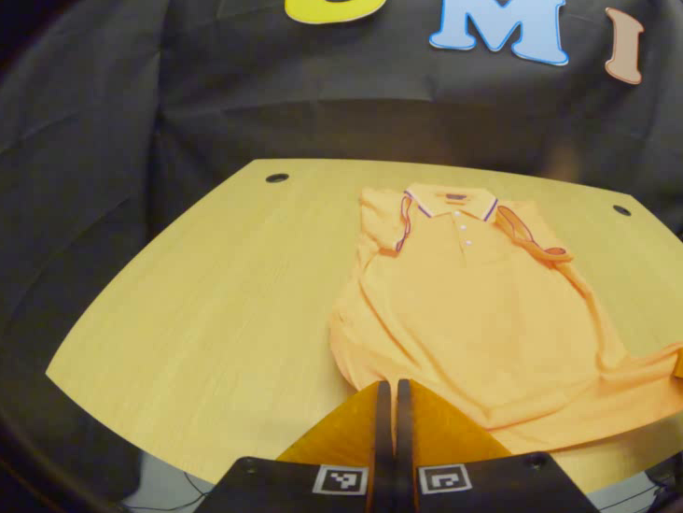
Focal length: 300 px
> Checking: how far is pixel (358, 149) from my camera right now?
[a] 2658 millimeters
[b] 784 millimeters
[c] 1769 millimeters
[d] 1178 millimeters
b
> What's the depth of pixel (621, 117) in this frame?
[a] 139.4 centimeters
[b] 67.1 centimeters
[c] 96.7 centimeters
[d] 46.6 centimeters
d
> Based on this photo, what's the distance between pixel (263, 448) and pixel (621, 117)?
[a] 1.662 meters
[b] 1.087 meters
b
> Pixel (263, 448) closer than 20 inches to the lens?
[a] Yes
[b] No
a
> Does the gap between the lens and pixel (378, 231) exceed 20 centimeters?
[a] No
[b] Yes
b
